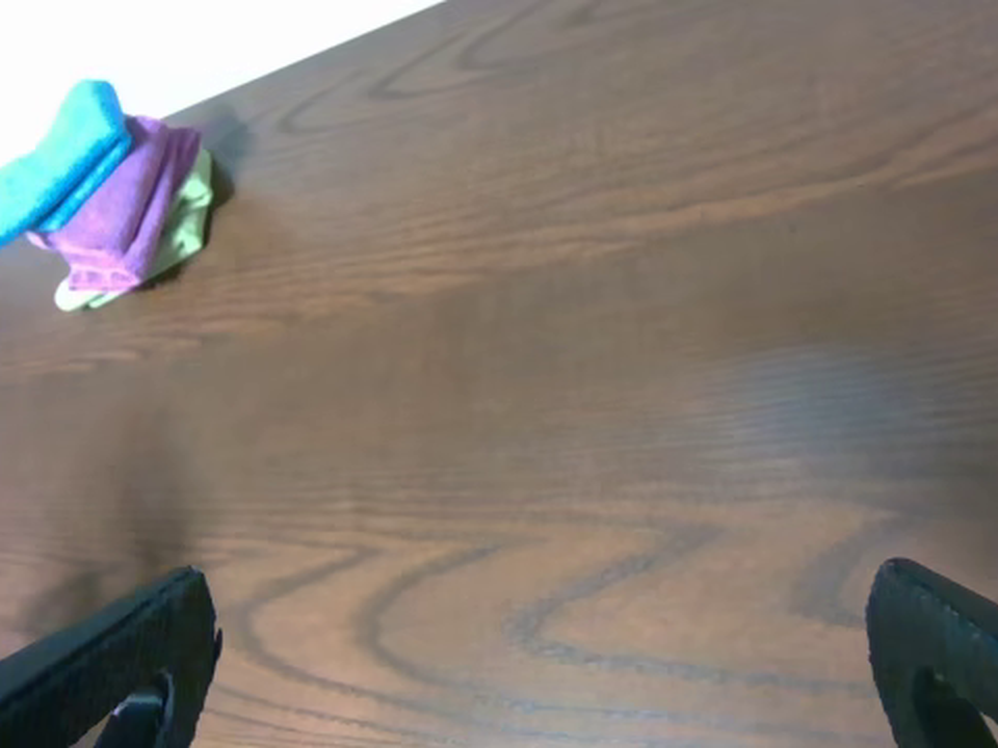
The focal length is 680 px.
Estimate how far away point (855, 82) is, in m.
0.40
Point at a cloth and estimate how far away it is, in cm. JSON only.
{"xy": [42, 183], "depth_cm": 56.0}
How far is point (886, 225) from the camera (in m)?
0.35
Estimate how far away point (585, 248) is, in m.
0.43
